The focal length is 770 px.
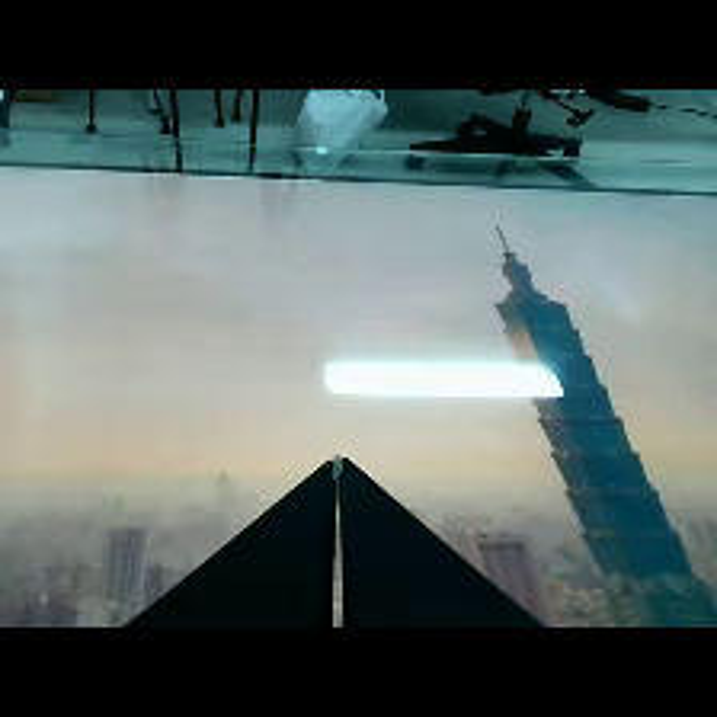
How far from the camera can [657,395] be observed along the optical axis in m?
0.76

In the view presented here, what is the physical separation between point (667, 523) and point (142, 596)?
422 mm

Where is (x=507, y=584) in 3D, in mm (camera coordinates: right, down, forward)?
(129, 159, 572)

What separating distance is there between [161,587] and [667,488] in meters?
0.43

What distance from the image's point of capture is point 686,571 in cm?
59.6

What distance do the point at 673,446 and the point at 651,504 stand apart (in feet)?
0.29

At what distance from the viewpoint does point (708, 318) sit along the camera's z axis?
0.86m

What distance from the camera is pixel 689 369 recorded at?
793 millimetres

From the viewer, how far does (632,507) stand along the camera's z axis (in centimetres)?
63.7

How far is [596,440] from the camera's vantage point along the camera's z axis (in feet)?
2.27

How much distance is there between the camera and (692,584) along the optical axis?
23.15 inches

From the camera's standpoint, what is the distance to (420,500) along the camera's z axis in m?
0.62

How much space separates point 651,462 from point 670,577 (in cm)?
12.6

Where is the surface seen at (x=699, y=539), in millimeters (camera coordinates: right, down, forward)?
(301, 139, 634)

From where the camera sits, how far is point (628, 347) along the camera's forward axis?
81.4cm

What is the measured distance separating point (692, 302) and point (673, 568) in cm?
39.7

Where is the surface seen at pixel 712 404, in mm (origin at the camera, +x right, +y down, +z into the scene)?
(372, 34, 756)

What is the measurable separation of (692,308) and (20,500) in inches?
28.62
